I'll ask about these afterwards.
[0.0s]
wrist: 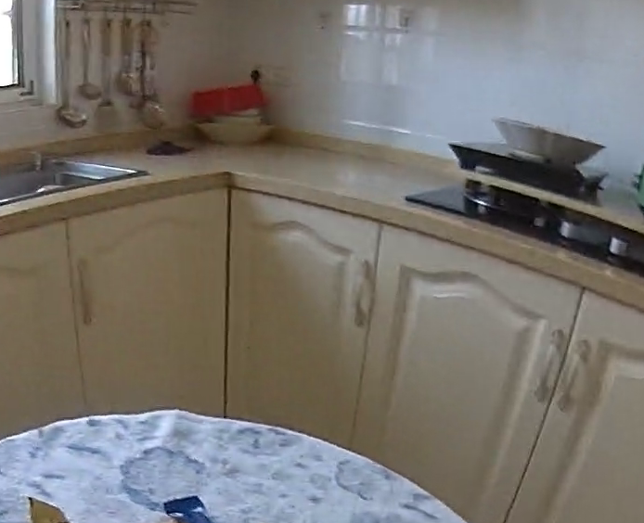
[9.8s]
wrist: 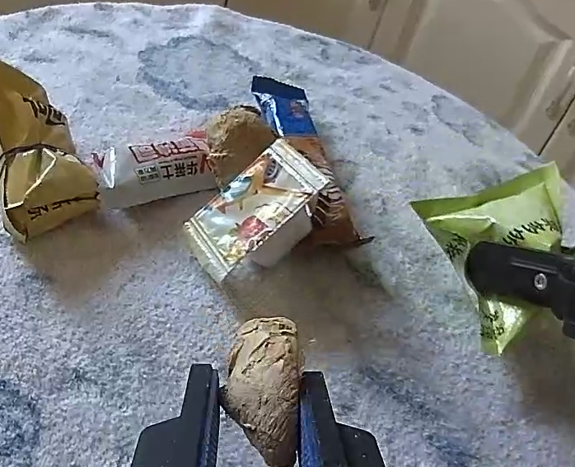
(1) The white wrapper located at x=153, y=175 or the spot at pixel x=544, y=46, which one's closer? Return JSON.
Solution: {"value": "white wrapper located at x=153, y=175"}
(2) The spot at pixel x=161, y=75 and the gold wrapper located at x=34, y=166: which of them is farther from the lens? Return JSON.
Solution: {"value": "spot at pixel x=161, y=75"}
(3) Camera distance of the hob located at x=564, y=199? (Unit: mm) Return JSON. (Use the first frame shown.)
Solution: {"value_mm": 1052}
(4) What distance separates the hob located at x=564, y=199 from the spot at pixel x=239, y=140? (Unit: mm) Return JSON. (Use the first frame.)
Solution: {"value_mm": 1124}
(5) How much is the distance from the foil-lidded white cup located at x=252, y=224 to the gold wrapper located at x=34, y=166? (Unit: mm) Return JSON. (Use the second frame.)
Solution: {"value_mm": 85}
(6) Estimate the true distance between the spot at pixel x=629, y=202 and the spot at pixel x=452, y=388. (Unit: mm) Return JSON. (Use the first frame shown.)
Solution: {"value_mm": 568}
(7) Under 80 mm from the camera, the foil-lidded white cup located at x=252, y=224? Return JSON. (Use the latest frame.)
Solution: {"value": false}
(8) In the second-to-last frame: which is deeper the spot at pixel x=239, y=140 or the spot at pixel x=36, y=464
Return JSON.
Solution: {"value": "spot at pixel x=239, y=140"}
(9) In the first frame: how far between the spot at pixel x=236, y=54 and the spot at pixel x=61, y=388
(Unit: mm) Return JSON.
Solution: {"value_mm": 1329}
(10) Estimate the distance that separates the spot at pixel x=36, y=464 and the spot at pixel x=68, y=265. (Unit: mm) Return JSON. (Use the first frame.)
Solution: {"value_mm": 716}
